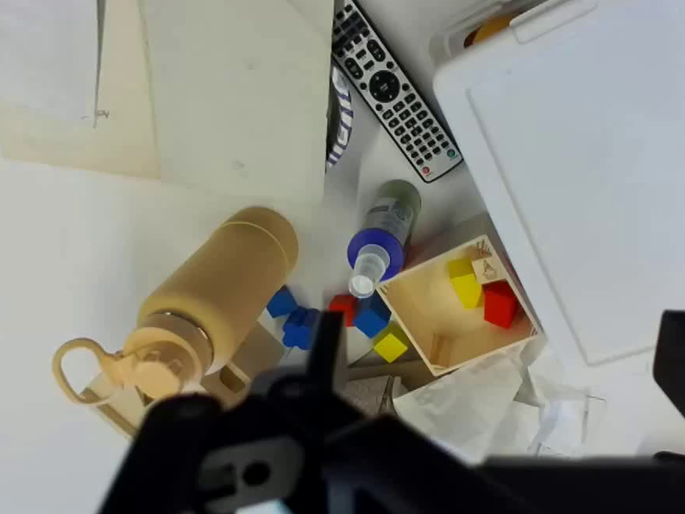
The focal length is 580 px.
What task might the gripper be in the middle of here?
Possibly sorting or tidying small items
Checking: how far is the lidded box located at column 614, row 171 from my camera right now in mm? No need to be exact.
~464 mm.
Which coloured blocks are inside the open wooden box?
A yellow one and a red one
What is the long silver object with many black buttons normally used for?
Controlling a TV or similar device
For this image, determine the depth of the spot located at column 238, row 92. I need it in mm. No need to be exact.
~572 mm.
